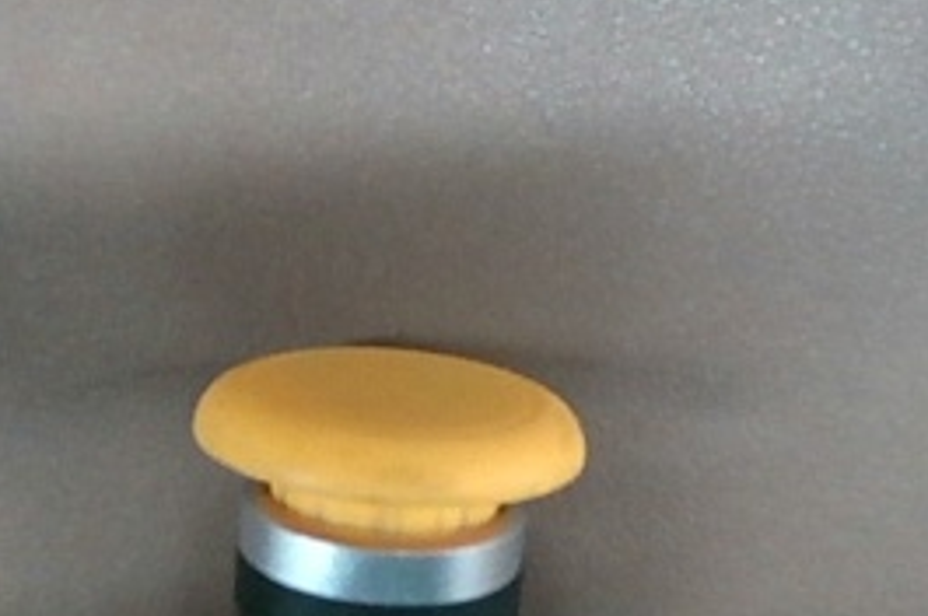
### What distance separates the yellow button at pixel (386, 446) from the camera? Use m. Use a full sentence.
The yellow button at pixel (386, 446) is at a depth of 0.133 m.

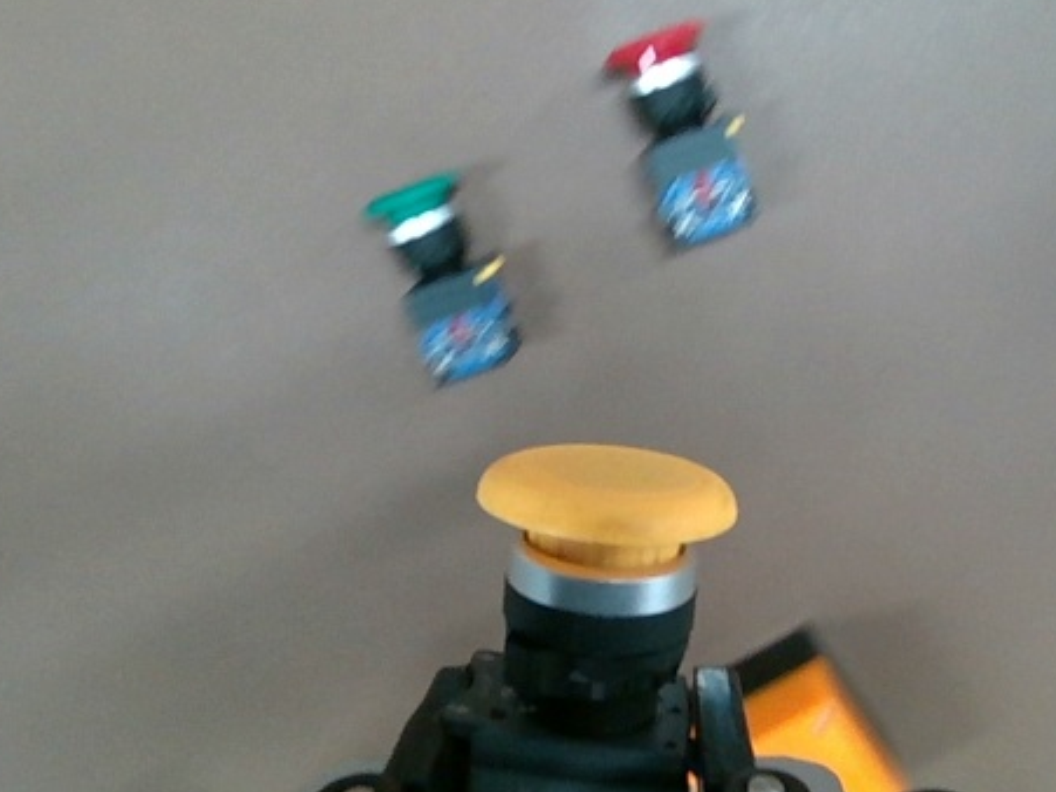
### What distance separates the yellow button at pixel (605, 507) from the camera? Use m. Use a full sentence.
The yellow button at pixel (605, 507) is at a depth of 0.135 m.

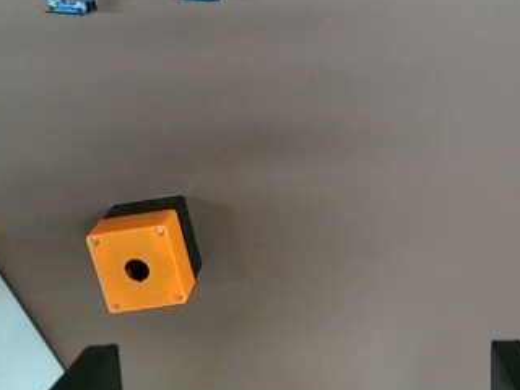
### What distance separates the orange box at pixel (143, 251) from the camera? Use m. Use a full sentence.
The orange box at pixel (143, 251) is at a depth of 0.539 m.

